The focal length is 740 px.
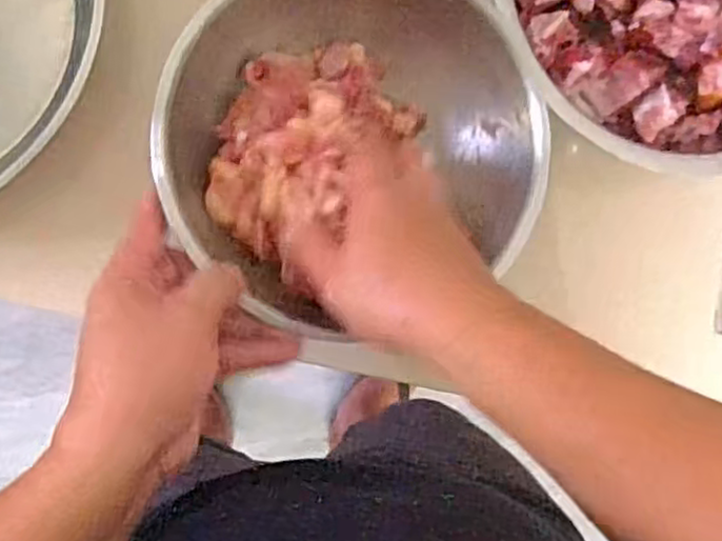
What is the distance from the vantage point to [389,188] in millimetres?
394

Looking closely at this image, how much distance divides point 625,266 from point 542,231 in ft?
0.221

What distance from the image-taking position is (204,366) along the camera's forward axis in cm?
35.2

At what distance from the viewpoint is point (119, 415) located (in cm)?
32.4

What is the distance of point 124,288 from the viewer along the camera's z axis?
35.4 centimetres

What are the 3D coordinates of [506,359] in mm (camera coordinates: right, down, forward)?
(64, 38, 329)

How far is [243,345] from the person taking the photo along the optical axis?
0.410 m

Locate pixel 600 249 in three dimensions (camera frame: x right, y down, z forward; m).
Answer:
(0.170, -0.016, 0.526)

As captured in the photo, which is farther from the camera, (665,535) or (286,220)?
(286,220)

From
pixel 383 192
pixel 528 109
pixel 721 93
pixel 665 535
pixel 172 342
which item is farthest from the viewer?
pixel 721 93

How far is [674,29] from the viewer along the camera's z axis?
1.528ft

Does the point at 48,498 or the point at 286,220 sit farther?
the point at 286,220

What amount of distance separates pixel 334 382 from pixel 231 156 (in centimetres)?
86.0

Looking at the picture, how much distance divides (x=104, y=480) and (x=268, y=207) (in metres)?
0.182

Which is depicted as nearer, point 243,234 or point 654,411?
point 654,411

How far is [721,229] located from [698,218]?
0.020 metres

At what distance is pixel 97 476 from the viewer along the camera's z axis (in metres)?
0.315

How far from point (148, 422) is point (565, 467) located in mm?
179

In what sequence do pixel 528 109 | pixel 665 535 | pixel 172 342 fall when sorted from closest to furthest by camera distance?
1. pixel 665 535
2. pixel 172 342
3. pixel 528 109

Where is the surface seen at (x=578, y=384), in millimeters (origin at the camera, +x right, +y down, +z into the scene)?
(93, 48, 321)

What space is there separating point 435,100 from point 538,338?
0.213 metres

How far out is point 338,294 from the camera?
1.201ft

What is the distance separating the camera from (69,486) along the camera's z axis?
31.1 cm
